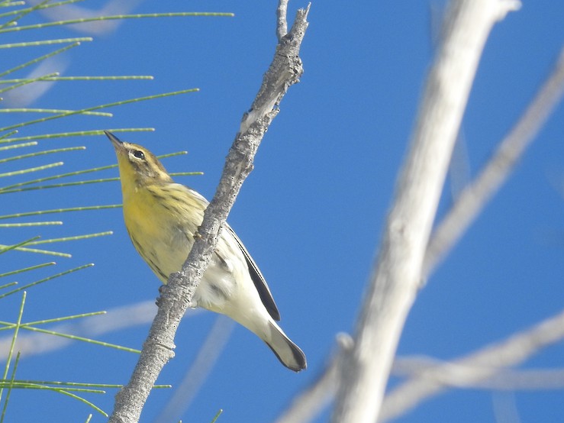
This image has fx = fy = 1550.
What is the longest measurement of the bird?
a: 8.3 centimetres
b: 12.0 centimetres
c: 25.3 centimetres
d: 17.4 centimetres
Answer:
b
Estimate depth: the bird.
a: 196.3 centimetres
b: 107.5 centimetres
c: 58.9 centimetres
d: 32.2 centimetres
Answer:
c
